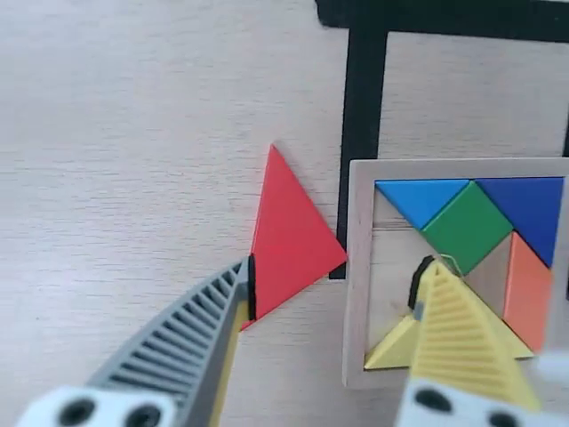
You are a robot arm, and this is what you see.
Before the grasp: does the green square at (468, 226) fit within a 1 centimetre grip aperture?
nope
